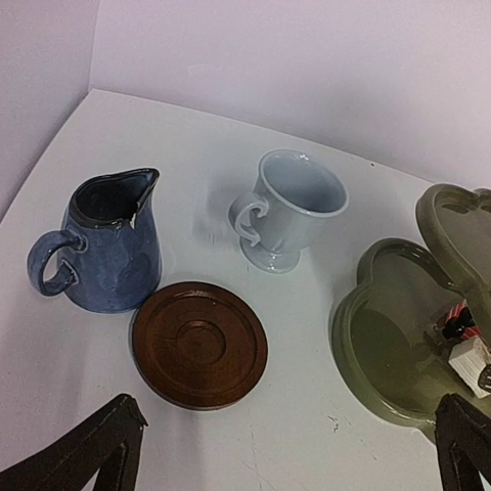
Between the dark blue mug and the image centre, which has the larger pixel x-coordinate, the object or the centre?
the centre
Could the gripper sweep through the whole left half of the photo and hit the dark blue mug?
yes
